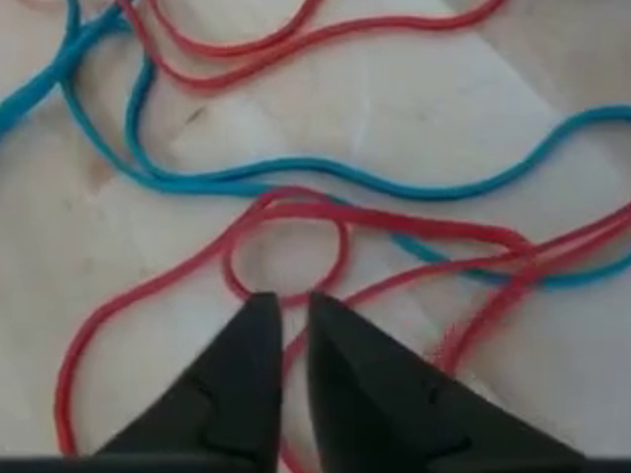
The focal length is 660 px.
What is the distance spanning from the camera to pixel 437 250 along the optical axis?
0.134 m

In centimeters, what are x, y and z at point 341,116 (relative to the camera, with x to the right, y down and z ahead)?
(0.5, -2.6, 14.4)

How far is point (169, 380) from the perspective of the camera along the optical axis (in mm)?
137

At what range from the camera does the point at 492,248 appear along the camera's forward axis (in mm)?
133

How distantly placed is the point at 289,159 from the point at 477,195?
39mm

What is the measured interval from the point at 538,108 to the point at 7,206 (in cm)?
12.2

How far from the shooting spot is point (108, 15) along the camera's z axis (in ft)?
0.513

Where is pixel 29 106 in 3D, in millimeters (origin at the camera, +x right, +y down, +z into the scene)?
(-72, -33, 156)

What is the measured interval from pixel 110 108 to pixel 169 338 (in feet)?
0.189

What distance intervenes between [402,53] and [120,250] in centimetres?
7.6

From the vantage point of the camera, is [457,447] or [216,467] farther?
[457,447]

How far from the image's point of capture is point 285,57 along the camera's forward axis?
0.149 meters

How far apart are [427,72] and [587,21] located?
3.3 cm

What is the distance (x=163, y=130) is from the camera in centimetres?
15.0

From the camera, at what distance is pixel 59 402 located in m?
0.138

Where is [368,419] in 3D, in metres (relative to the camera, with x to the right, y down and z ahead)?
(0.005, 0.019, 0.072)

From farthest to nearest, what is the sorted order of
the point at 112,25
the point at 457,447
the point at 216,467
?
the point at 112,25
the point at 457,447
the point at 216,467

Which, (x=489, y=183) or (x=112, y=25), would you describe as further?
(x=112, y=25)

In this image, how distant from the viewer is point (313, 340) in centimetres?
9.5

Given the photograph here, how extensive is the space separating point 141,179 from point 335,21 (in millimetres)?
57

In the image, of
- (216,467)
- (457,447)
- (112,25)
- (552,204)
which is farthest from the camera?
(112,25)

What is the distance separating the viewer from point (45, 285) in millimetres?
146

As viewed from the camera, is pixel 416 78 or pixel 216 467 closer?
pixel 216 467
